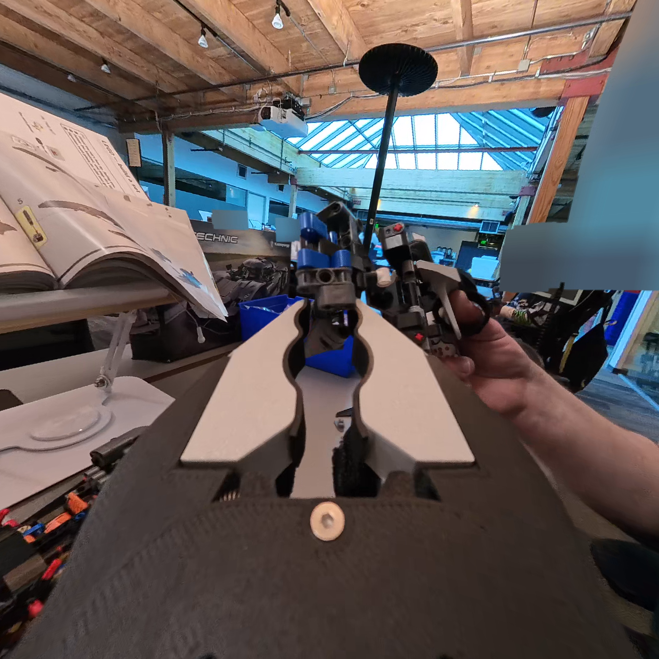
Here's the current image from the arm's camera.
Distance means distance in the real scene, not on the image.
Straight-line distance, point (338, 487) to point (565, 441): 23 centimeters.
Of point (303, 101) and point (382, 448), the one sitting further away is point (303, 101).
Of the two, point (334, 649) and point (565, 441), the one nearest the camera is point (334, 649).
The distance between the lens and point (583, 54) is 290 centimeters.
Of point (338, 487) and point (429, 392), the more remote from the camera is point (338, 487).
